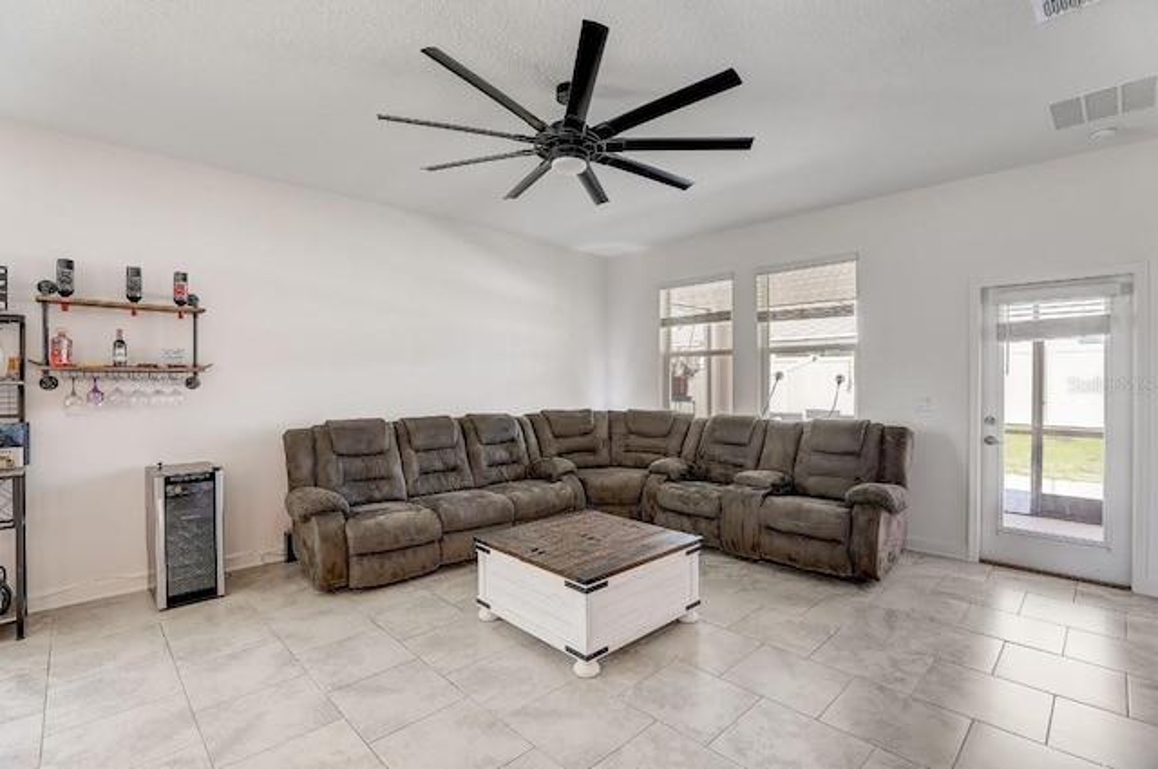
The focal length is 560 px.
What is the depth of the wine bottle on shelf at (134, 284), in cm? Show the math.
Edges: (133, 266), (133, 303)
Real size ≈ 23.1 cm
Apparent size = 303 − 266 = 37 px
Depth = focal length × real size ÷ apparent size = 560 × 23.1 ÷ 37 = 349.6 cm
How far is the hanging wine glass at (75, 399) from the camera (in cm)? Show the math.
Edges: (74, 379), (73, 415)
Real size ≈ 22.1 cm
Apparent size = √((74 − 73)² + (415 − 379)²) = 36 px
Depth = focal length × real size ÷ apparent size = 560 × 22.1 ÷ 36 = 343.8 cm
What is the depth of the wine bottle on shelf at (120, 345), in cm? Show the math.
Edges: (120, 328), (120, 366)
Real size ≈ 23.6 cm
Apparent size = 366 − 328 = 38 px
Depth = focal length × real size ÷ apparent size = 560 × 23.6 ÷ 38 = 347.8 cm
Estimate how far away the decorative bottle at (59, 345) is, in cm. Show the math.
Edges: (60, 328), (60, 366)
Real size ≈ 22.8 cm
Apparent size = 366 − 328 = 38 px
Depth = focal length × real size ÷ apparent size = 560 × 22.8 ÷ 38 = 336.0 cm
